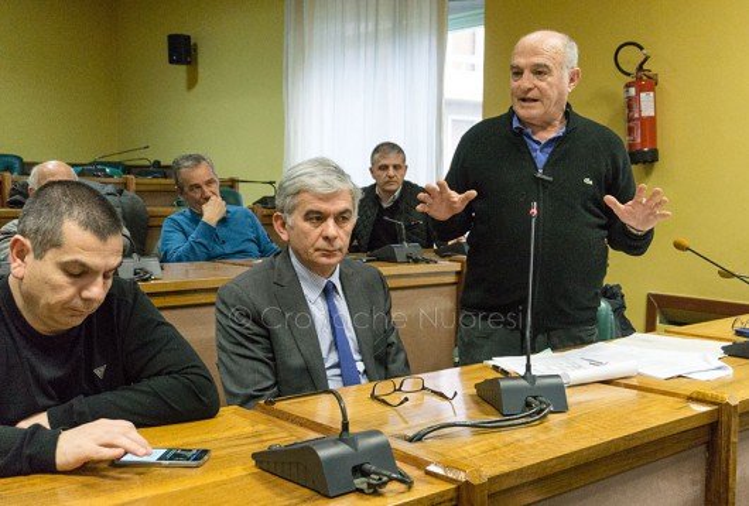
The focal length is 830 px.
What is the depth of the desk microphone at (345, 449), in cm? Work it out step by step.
Edge pixels: (251, 455), (395, 456)
Real size parallel to the image plane ≈ 19.5 cm
Apparent size = √((395 - 251)² + (456 - 455)²) = 144 px
Distance = focal length × real size / apparent size = 830 × 19.5 / 144 = 112.4 cm
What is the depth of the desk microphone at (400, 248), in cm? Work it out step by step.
Edge pixels: (367, 254), (421, 254)
Real size parallel to the image plane ≈ 25.3 cm
Apparent size = 421 - 367 = 54 px
Distance = focal length × real size / apparent size = 830 × 25.3 / 54 = 388.9 cm
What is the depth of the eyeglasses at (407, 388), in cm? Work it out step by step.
Edge pixels: (371, 399), (456, 390)
Real size parallel to the image plane ≈ 17.6 cm
Apparent size = √((456 - 371)² + (399 - 390)²) = 85 px
Distance = focal length × real size / apparent size = 830 × 17.6 / 85 = 171.9 cm
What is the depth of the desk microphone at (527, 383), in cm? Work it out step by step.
Edge pixels: (532, 201), (564, 412)
Real size parallel to the image plane ≈ 39.1 cm
Apparent size = √((564 - 532)² + (412 - 201)²) = 213 px
Distance = focal length × real size / apparent size = 830 × 39.1 / 213 = 152.4 cm
